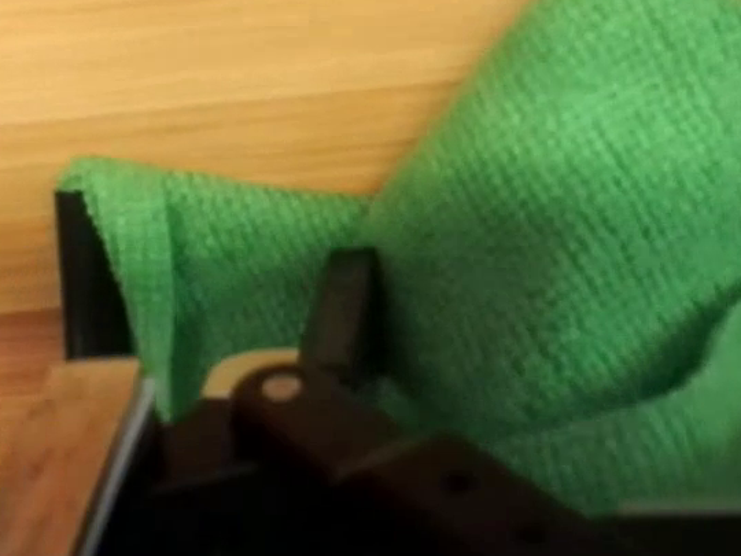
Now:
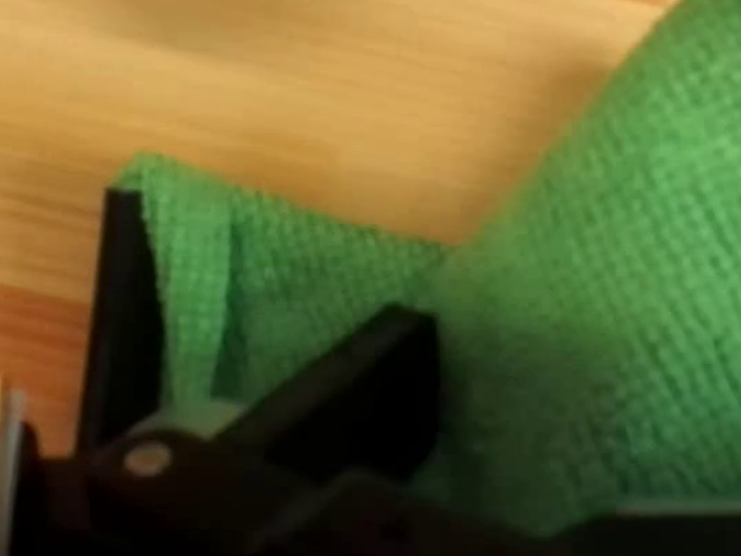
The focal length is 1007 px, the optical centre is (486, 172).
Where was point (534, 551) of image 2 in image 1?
on the gripper
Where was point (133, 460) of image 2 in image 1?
on the gripper
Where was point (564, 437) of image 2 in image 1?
moved
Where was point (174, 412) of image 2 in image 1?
on the gripper
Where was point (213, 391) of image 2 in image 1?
on the gripper
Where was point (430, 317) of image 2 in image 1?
on the gripper
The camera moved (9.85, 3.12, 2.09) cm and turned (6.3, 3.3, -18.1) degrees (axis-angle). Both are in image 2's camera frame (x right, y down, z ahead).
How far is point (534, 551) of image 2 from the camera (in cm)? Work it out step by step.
Same point in image 1: it moves with the camera, so can't triangulate
Depth ≈ 8.2 cm
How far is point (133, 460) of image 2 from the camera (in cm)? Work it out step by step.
Same point in image 1: it moves with the camera, so can't triangulate
Depth ≈ 10.0 cm
